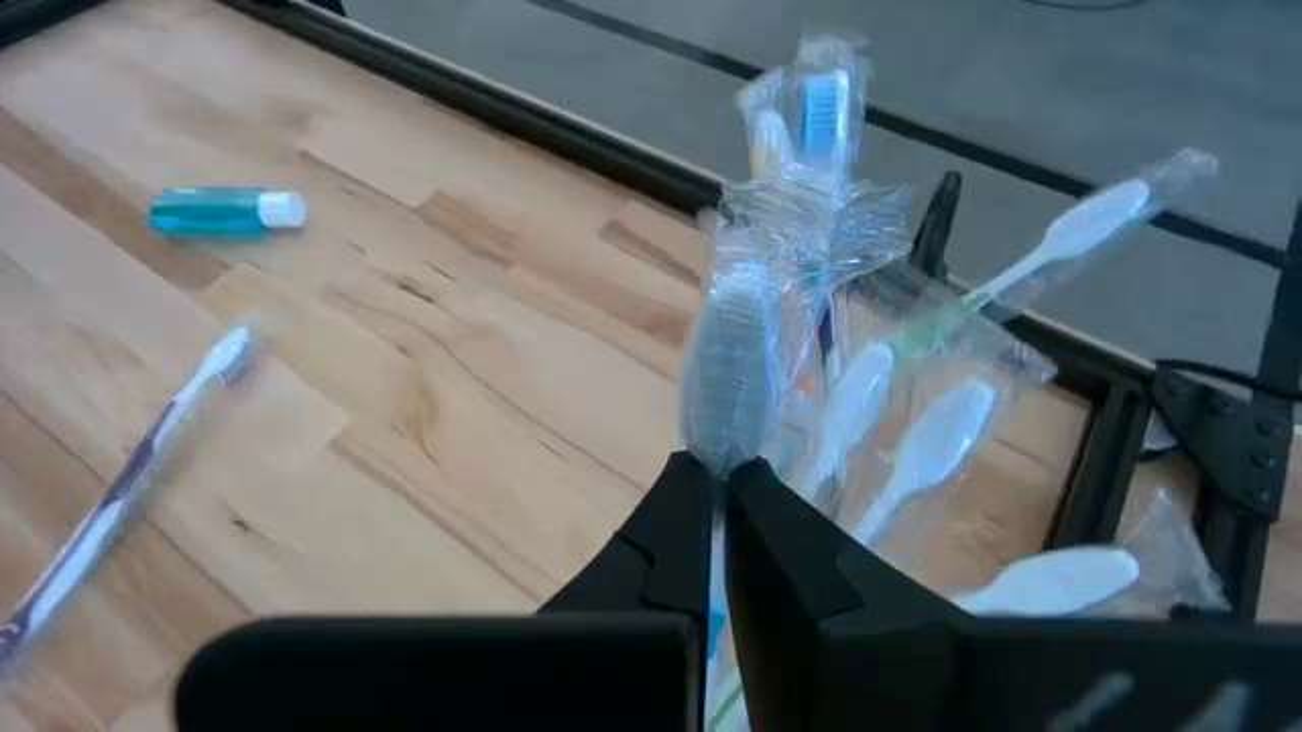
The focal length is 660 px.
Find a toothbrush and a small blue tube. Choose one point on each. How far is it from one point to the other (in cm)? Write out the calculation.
Toothbrush: at (228, 358), depth ≈ 35.9 cm
Small blue tube: at (192, 212), depth ≈ 41.8 cm
Gap in the image plane ≈ 11.3 cm
Depth gap = 41.8 − 35.9 = 5.9 cm
Total distance = √(gap in the image plane² + depth gap²) = √(11.3² + 5.9²) = 12.7 cm
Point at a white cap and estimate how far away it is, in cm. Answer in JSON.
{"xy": [281, 206], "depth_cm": 41.8}
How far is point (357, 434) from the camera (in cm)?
34.6
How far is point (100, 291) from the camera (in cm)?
40.4
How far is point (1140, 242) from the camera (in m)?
1.559
